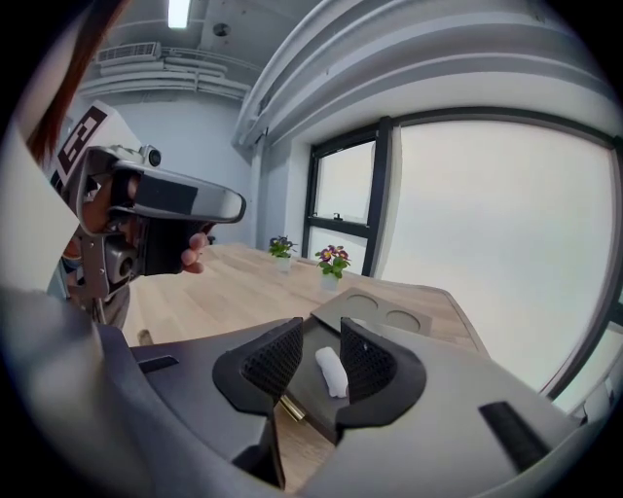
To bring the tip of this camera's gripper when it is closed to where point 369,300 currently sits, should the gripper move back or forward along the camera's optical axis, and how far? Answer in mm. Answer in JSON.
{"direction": "forward", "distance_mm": 259}

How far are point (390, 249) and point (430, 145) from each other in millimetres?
772

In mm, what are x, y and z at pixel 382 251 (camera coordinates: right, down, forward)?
(492, 31, 1058)

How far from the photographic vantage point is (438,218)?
0.73m

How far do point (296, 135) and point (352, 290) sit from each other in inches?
62.87

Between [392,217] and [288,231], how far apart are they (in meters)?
1.07

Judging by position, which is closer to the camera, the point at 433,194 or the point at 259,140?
the point at 433,194

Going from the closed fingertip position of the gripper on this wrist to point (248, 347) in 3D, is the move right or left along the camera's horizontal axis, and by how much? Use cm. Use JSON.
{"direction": "left", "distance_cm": 2.7}

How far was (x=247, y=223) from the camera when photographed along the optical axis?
219.6 centimetres

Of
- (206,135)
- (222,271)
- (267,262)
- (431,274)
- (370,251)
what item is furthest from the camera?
(206,135)

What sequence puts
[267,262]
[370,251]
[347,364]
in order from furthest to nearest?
[370,251] > [267,262] > [347,364]

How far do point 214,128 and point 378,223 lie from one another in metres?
2.54

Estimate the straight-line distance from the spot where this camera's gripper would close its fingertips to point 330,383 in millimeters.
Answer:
164

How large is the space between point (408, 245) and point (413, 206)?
264 mm

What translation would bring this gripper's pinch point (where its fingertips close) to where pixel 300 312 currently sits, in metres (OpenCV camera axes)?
(-0.037, 0.120, 0.260)

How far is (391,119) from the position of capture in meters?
0.80

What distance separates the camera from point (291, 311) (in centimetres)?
36.6

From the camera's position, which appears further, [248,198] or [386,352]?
[248,198]

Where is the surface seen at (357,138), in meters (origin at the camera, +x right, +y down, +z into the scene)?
(0.349, -0.936, 1.067)

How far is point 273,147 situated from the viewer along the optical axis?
1780mm

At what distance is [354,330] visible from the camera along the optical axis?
0.288 ft

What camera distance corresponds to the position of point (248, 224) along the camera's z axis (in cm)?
220.5

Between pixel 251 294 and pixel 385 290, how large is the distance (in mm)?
478

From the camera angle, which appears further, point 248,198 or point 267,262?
point 248,198

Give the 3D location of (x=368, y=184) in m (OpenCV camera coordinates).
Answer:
(0.414, -0.510, 1.096)

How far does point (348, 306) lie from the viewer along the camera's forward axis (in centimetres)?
33.3

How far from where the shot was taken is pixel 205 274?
0.48m
